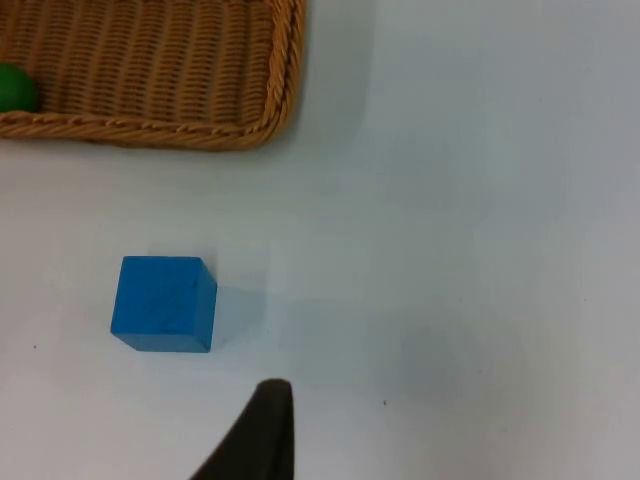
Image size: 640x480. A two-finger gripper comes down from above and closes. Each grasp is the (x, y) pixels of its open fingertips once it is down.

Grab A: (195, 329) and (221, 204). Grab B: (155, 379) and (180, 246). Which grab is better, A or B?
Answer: B

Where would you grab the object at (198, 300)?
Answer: [[107, 321], [233, 300]]

